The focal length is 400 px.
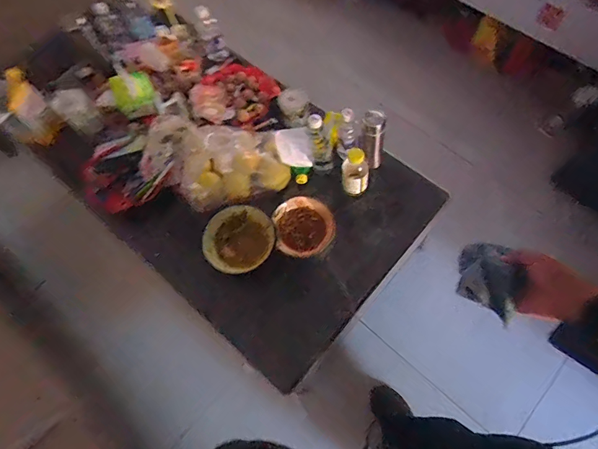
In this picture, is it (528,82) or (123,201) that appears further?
(528,82)

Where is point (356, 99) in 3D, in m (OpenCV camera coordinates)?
(0.337, -0.725, 2.284)

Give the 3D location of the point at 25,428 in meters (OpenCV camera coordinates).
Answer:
(-0.783, 0.588, 1.197)

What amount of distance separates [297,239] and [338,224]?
13.2 cm

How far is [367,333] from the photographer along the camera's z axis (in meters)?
1.32

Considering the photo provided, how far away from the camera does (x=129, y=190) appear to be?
110.8cm

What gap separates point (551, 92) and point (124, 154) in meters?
1.63

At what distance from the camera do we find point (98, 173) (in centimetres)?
111.4

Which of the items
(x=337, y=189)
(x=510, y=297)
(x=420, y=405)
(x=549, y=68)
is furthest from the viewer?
(x=549, y=68)

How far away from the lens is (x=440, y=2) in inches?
64.90

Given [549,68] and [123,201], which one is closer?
[123,201]

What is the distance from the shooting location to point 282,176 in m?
1.10

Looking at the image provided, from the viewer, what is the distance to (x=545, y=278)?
54.6cm

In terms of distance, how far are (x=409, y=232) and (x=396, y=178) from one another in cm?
15.5

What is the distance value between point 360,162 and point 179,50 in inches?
27.02

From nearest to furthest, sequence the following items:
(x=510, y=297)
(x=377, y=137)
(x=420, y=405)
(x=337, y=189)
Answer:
(x=510, y=297), (x=377, y=137), (x=337, y=189), (x=420, y=405)

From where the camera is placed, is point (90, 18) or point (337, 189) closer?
point (337, 189)

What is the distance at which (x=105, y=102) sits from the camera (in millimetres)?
1210

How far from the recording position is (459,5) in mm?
1558

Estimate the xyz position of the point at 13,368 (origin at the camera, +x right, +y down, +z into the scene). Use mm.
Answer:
(-867, 440, 1274)

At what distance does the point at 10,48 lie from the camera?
180.6cm

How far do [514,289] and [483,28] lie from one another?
4.661ft

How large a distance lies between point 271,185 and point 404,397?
0.80 m
